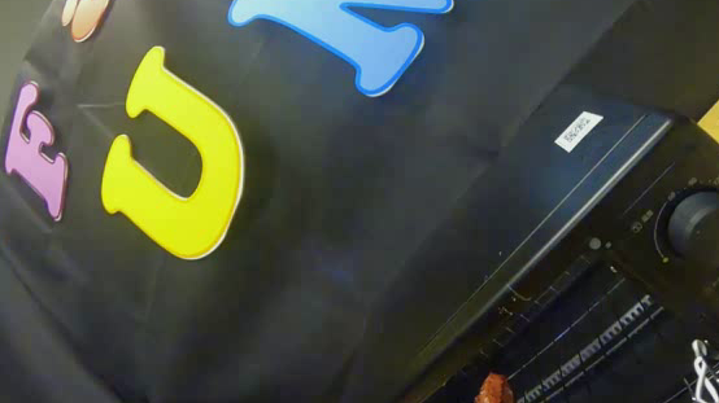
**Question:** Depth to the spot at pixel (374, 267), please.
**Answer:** About 59 cm

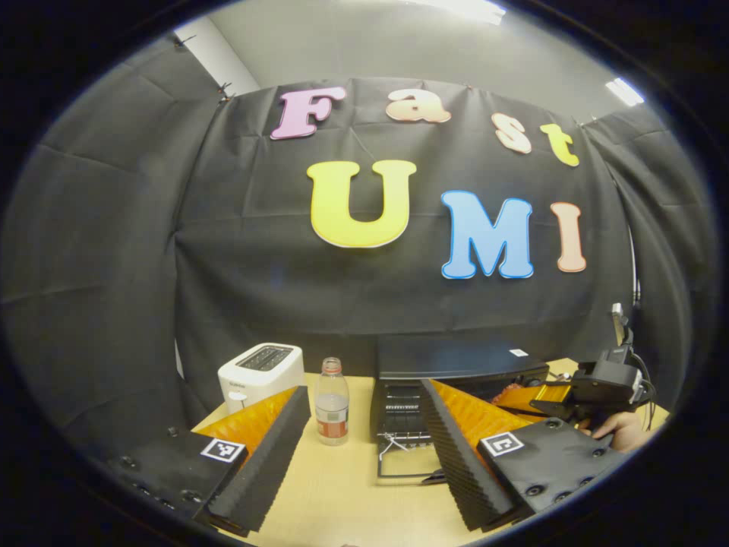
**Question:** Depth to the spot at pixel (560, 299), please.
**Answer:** About 73 cm

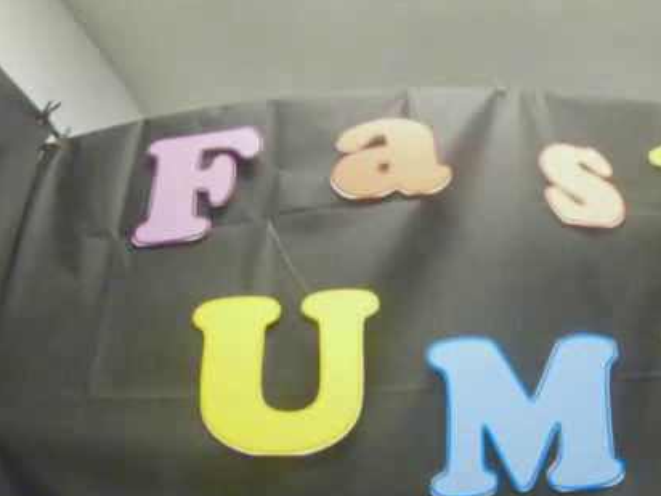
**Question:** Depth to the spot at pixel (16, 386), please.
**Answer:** About 92 cm

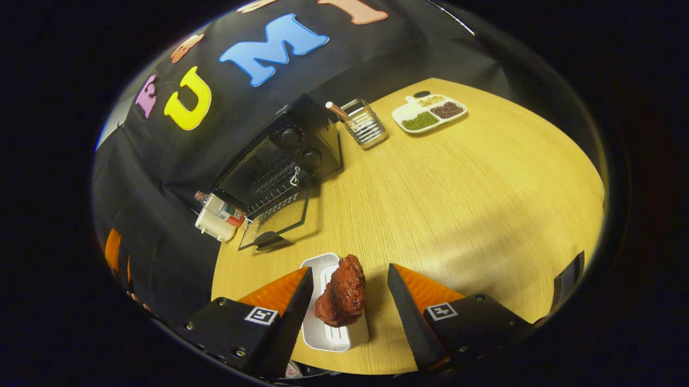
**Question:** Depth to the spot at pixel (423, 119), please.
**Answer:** About 29 cm

